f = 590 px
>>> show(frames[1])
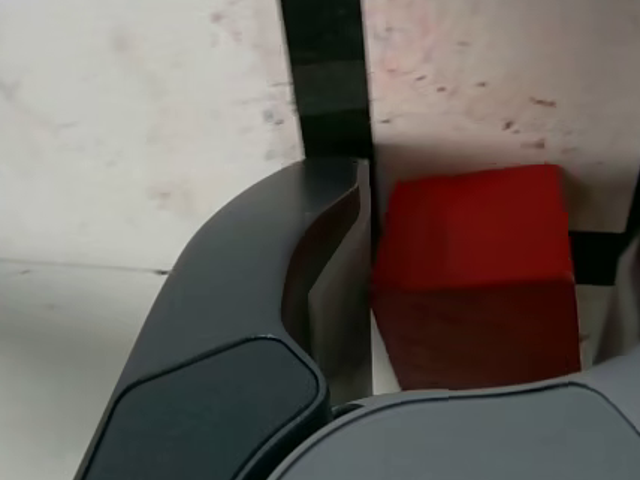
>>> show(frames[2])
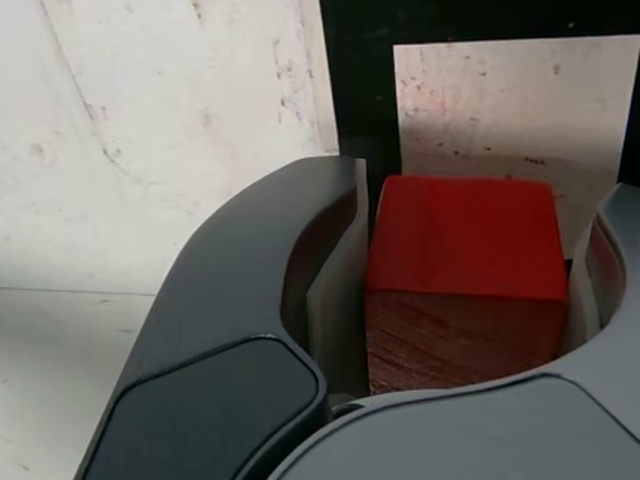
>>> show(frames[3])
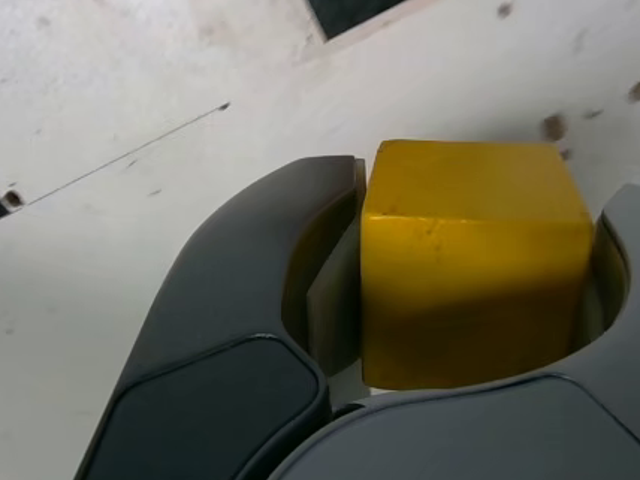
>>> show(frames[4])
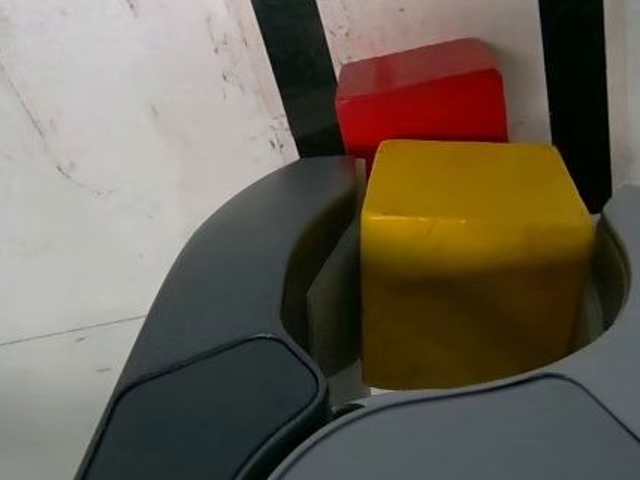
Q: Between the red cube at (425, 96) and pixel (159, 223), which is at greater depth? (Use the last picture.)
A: pixel (159, 223)
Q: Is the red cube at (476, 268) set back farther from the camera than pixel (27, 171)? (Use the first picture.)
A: No.
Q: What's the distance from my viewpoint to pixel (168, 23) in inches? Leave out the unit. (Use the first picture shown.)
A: 5.0
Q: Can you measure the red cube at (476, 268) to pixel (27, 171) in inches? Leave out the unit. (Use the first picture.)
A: 5.0
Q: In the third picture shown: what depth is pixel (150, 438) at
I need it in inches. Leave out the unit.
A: 2.7
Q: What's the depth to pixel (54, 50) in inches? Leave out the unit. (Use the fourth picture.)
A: 6.9
